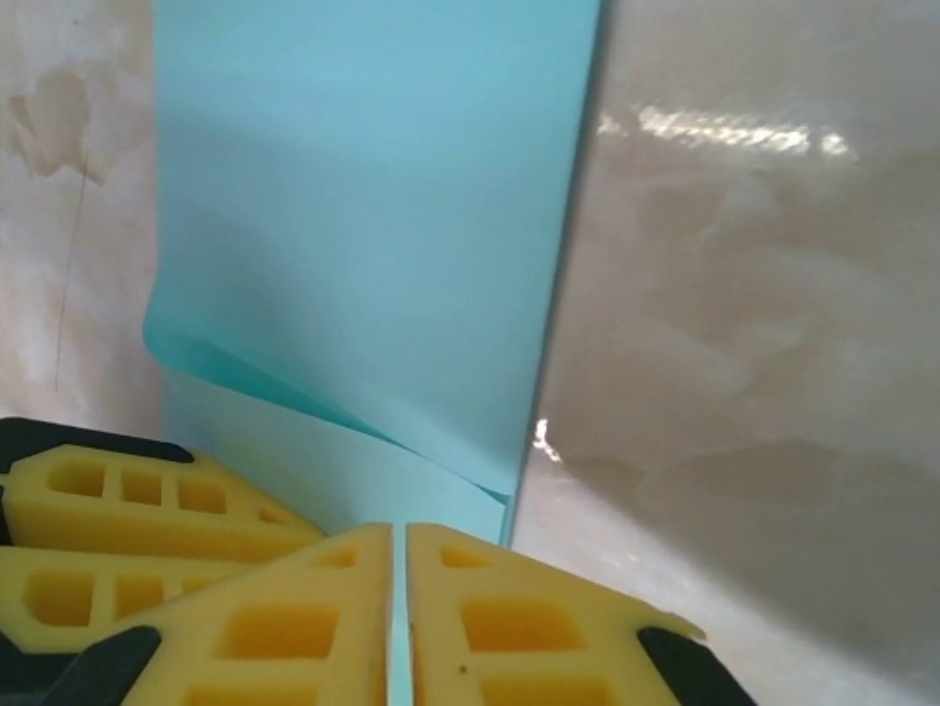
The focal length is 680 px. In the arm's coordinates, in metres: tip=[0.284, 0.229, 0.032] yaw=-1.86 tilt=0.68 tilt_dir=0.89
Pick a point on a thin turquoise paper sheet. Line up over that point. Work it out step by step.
Thin turquoise paper sheet: at (375, 39)
Going straight down, the gripper lands at: (492, 485)
Offset right in the picture: about -0.021 m
Offset up in the picture: about 0.071 m
Picture right, in the arm's axes = (cos(yaw), sin(yaw)) = (cos(-1.86), sin(-1.86)) = (-0.285, -0.958)
Picture up, in the arm's axes = (-sin(yaw), cos(yaw)) = (0.958, -0.285)
Move = offset right * picture right + offset up * picture up = -0.021 * (-0.285, -0.958) + 0.071 * (0.958, -0.285) = (0.074, 0.000) m
New position = tip + move = (0.284, 0.229) + (0.074, 0.000) = (0.358, 0.229) m
Length of the move = sqrt(0.074^2 + 0.000^2) = 0.074 m
Lined up already (within 0.02 m)? 0.074 >= 0.02, so no
